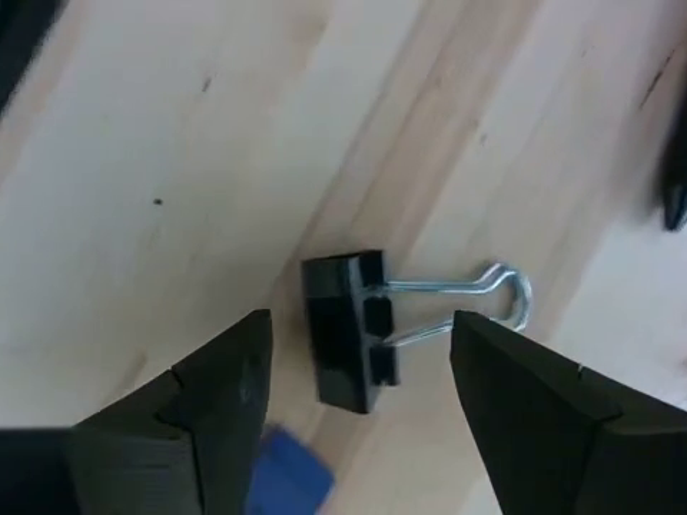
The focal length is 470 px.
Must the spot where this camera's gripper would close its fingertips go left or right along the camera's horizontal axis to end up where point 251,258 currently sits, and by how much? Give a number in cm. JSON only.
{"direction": "left", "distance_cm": 2.8}

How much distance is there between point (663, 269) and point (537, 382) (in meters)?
0.076

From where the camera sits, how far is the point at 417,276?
0.376 ft

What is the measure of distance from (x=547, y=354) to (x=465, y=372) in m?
0.020

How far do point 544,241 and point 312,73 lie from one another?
0.231 ft

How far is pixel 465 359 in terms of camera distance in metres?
0.099

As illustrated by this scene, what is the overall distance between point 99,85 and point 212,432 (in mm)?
81

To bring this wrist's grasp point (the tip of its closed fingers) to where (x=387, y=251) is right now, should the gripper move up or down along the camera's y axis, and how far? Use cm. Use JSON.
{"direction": "up", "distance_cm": 1.9}

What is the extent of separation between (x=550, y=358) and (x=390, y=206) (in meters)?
0.049

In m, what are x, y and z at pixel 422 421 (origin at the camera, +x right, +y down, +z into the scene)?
(0.020, 0.041, 0.117)

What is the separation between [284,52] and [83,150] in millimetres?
50

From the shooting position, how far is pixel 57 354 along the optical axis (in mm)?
103

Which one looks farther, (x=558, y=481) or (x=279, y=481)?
(x=279, y=481)

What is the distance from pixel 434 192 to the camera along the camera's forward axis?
0.374 ft

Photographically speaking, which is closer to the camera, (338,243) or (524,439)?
(524,439)

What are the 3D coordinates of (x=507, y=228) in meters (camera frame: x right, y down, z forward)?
(0.041, -0.007, 0.117)

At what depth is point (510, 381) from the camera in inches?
3.22

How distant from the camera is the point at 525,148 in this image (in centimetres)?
11.7

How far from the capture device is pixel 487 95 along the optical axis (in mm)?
114

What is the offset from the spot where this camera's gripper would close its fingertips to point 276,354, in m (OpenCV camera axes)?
(-0.022, 0.005, 0.001)

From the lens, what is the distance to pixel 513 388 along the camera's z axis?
8.1 centimetres

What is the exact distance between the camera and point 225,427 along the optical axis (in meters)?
0.069

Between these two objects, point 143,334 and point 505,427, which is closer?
point 505,427

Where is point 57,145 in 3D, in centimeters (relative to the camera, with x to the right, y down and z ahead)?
(-6.3, -2.5, 10.0)

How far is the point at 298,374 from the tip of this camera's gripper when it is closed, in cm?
2.0
